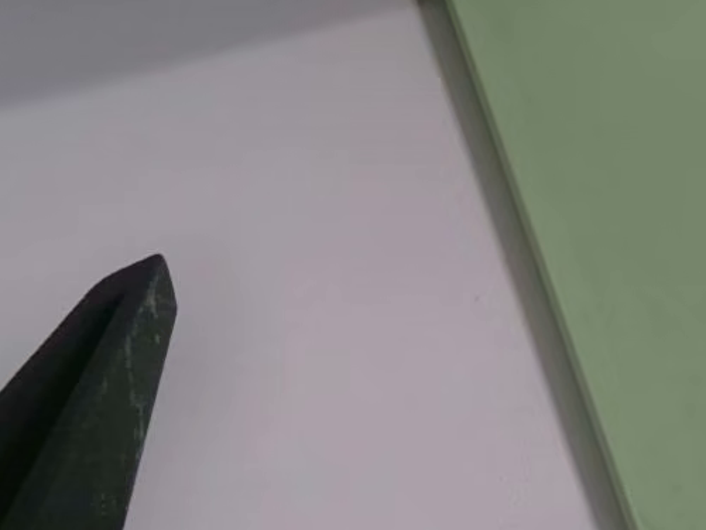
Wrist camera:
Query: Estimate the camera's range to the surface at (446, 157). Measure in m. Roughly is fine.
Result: The surface at (446, 157) lies at roughly 0.31 meters from the camera.
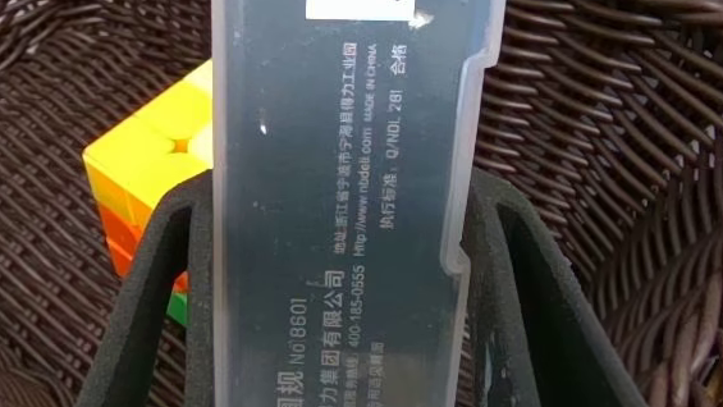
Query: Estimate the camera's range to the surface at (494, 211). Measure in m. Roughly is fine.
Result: The surface at (494, 211) lies at roughly 0.11 meters from the camera.
